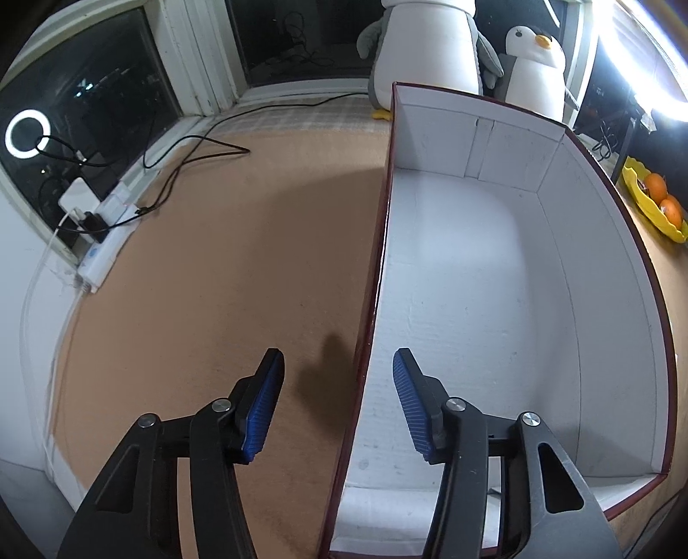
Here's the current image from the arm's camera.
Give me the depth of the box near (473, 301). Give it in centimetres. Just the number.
18.4
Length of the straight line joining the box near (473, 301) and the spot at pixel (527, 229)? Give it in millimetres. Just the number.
116
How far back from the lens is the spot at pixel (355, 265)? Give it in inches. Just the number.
8.3
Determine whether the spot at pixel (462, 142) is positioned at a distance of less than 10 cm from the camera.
No.
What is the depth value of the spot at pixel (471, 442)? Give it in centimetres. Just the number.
5.7
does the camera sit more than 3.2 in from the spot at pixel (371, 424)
Yes.
